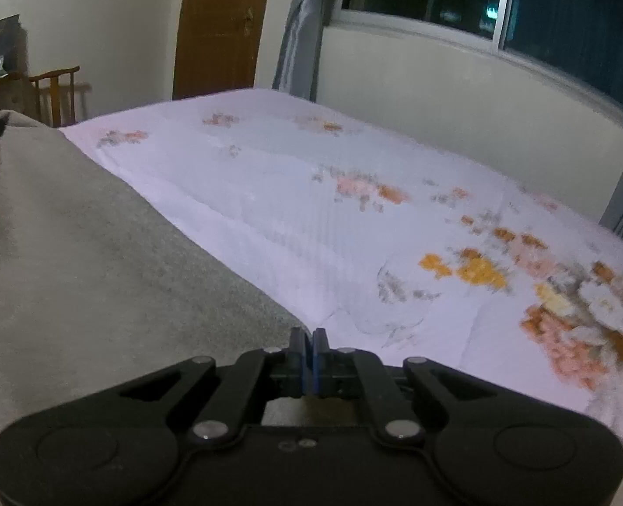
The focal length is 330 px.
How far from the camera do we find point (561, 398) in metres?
0.203

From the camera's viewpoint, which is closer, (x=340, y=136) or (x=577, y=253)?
(x=577, y=253)

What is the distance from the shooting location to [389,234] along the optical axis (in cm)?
38.6

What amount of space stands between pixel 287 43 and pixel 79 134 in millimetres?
1145

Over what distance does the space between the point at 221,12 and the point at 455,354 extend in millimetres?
2194

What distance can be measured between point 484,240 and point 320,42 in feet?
4.717

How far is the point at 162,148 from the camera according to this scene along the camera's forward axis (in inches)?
21.39

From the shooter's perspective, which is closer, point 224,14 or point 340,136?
point 340,136

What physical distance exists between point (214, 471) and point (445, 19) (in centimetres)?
165.2

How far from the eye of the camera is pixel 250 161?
1.727 feet

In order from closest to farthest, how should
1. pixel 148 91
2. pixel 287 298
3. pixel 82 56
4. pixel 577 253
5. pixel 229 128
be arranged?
1. pixel 287 298
2. pixel 577 253
3. pixel 229 128
4. pixel 82 56
5. pixel 148 91

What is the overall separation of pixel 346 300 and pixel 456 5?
5.015 ft

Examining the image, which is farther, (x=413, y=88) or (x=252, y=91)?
(x=413, y=88)

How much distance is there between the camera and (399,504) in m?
0.037

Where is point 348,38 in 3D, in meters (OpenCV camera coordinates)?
(0.178, -1.045, 1.339)

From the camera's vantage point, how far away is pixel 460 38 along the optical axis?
110.0cm

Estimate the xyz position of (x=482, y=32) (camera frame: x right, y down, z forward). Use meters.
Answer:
(0.753, -0.981, 1.049)

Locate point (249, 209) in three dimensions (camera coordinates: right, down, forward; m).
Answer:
(-0.074, -0.053, 0.386)

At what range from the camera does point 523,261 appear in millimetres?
391

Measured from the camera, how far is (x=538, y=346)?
0.256m

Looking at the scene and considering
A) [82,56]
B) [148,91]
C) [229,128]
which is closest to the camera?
[229,128]

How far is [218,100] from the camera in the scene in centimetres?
92.9

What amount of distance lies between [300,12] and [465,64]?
31.17 inches
